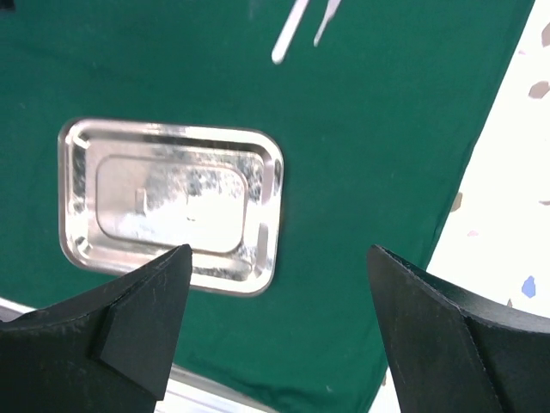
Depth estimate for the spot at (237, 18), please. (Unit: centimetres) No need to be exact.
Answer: 31 centimetres
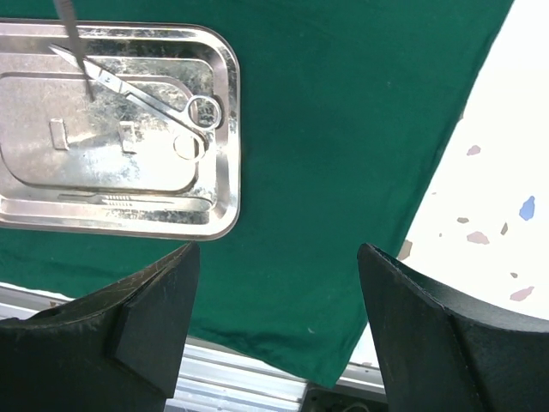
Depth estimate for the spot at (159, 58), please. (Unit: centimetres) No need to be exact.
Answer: 25 centimetres
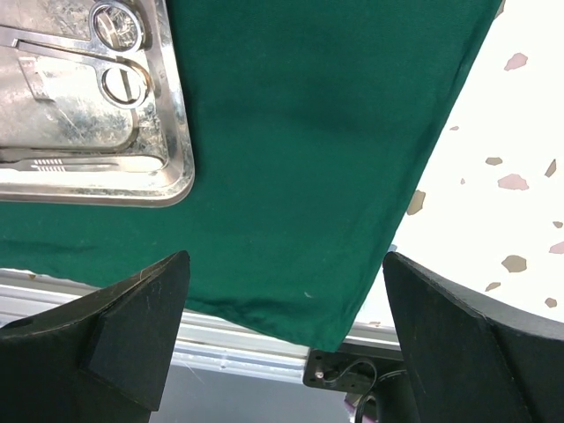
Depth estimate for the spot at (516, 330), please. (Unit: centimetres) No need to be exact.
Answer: 6 centimetres
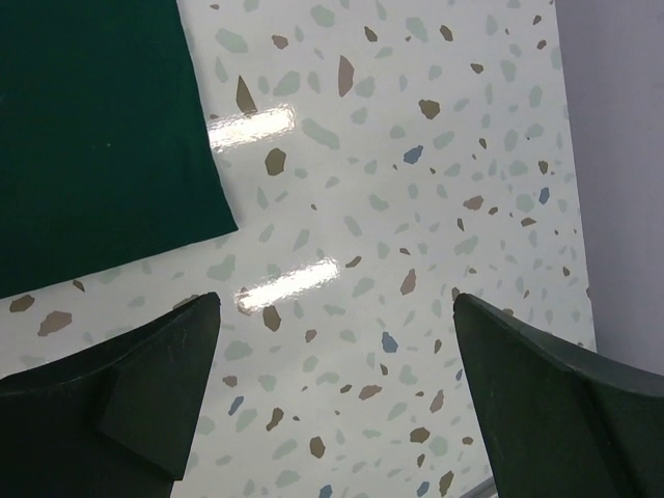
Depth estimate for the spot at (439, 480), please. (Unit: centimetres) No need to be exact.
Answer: 39 centimetres
